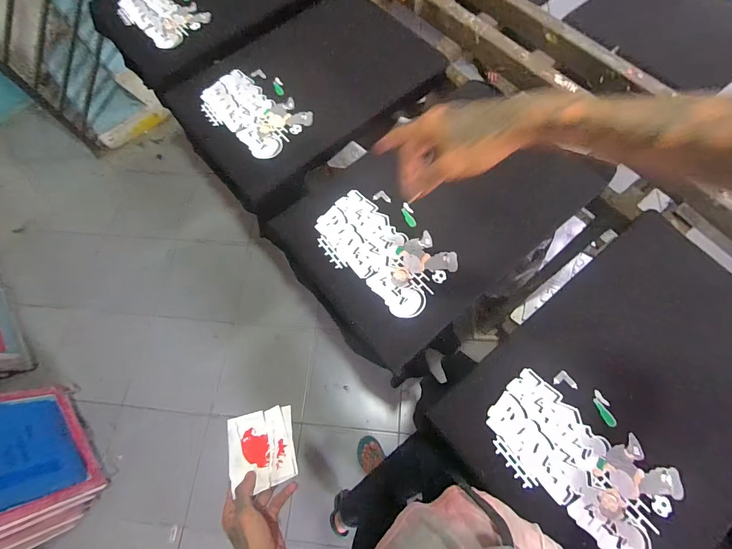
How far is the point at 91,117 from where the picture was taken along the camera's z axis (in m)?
1.879

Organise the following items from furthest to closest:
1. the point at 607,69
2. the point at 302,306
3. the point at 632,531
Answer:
the point at 302,306
the point at 607,69
the point at 632,531

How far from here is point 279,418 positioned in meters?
0.527

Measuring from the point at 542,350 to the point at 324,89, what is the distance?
768mm

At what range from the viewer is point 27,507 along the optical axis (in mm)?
1133

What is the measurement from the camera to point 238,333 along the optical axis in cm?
169.3

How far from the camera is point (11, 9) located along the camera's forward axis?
1.593m

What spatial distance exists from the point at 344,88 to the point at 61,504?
1644 millimetres

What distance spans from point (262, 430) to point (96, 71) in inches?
88.82

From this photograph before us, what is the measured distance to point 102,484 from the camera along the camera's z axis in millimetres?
1326

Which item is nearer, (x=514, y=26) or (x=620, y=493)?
(x=620, y=493)

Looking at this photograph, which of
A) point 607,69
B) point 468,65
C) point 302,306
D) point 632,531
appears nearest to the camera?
point 632,531

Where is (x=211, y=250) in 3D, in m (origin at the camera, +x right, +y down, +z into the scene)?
(-0.811, -0.125, 1.856)

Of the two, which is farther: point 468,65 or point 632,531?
point 468,65

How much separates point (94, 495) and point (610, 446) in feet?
5.491

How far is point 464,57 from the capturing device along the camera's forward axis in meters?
0.918

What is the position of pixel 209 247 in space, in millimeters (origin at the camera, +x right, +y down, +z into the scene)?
(-827, -141, 1863)

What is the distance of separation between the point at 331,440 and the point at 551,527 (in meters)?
1.025

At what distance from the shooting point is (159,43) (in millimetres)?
953

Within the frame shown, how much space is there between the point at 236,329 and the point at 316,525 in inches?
35.13

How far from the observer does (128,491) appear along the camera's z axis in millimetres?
1354

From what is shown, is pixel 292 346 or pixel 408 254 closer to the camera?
pixel 408 254

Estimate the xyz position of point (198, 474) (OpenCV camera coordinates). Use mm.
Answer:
(-671, 803, 1419)
